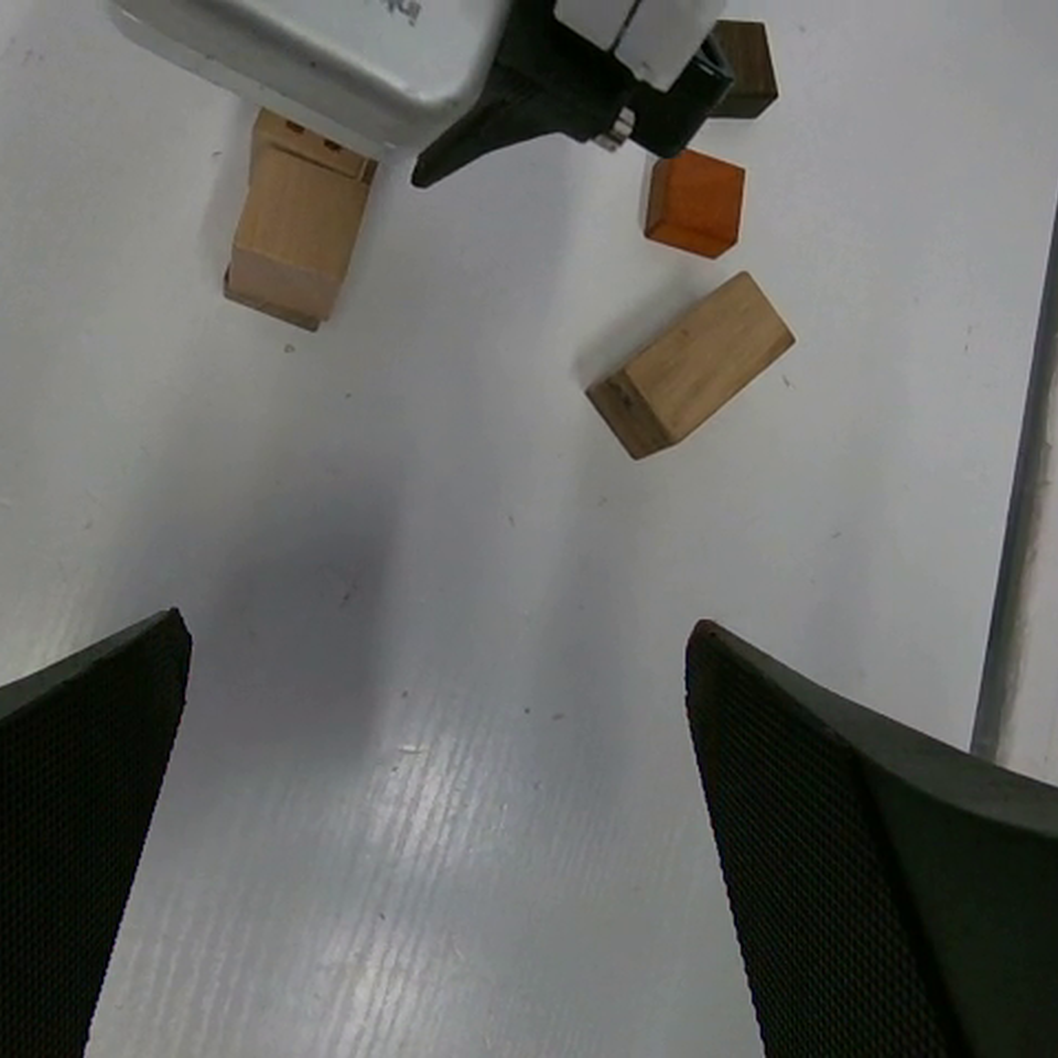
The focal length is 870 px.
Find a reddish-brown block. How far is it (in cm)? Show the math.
Pixel: (697, 188)
Opposite edges: (690, 252), (700, 156)
Span in pixels = √((700 - 690)² + (252 - 156)²) = 97 px
True span ≈ 3.3 cm
Depth = focal length · true span / span in pixels = 870 · 3.3 / 97 = 29.6 cm
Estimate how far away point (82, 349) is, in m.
0.25
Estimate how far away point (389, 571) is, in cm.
26.5
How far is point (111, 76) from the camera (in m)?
0.26
